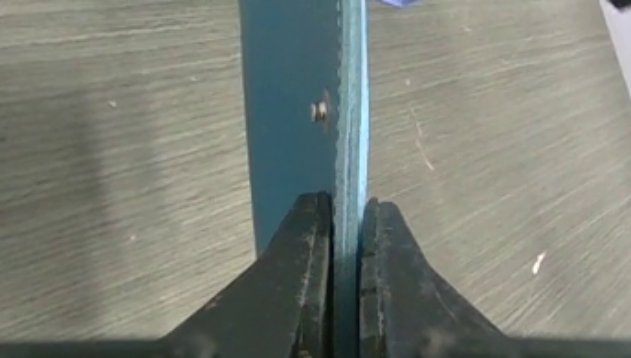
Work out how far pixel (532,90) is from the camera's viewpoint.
595 millimetres.
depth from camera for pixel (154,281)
311 millimetres.
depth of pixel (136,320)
301 millimetres.
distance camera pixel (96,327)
289 millimetres.
